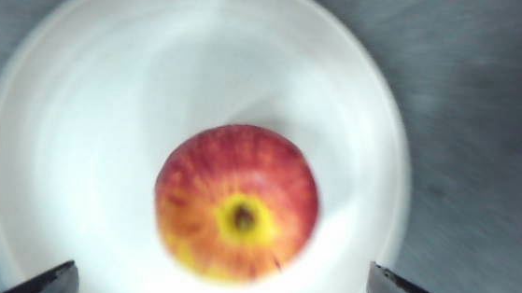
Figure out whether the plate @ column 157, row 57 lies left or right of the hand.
Left
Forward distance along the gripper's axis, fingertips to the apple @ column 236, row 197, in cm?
2.8 cm
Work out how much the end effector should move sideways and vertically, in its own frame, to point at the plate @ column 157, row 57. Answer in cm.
3.7 cm to the left and 5.9 cm up
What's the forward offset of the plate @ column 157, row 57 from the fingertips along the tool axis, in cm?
10.4 cm
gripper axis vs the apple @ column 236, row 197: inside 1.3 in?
Yes
